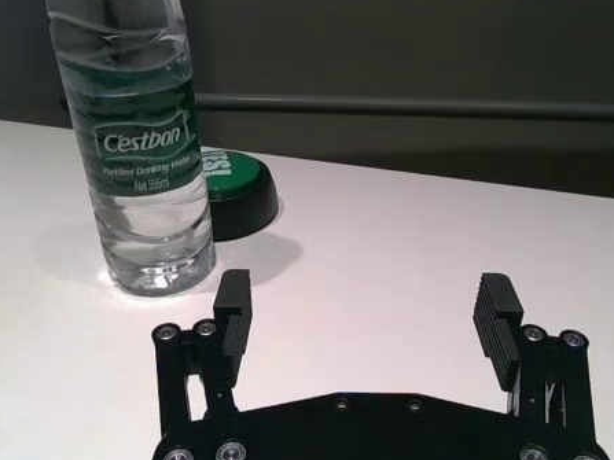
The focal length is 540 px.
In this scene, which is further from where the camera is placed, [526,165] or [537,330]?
[526,165]

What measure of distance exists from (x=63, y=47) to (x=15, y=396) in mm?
161

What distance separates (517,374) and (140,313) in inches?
8.75

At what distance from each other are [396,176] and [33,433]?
31.1 centimetres

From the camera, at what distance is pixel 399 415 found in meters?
0.107

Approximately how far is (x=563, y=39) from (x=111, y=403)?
79.7 centimetres

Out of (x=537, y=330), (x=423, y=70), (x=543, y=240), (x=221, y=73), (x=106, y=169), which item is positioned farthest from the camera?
(x=221, y=73)

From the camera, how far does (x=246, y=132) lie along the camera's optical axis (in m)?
0.966

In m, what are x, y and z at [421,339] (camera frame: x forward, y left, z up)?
(0.279, -0.059, -0.057)

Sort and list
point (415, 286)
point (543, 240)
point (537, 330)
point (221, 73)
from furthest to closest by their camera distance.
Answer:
point (221, 73) → point (543, 240) → point (415, 286) → point (537, 330)

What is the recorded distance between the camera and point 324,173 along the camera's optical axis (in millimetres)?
452

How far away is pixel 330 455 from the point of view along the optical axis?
0.100m

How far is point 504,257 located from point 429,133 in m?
0.593

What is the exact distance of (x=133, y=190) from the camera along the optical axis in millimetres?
277

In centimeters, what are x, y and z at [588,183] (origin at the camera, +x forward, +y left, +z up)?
(89.3, -47.7, 7.9)

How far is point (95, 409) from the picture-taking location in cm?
24.6

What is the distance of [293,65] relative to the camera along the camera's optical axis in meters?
0.876

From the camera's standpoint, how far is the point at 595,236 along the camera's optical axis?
1.173 feet

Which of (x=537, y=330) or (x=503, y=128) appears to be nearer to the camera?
(x=537, y=330)

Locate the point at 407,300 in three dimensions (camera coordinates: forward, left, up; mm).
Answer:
(308, -57, -40)

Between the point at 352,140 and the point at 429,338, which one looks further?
the point at 352,140

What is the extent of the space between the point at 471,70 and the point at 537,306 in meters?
0.620

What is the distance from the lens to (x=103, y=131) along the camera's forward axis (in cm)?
26.1
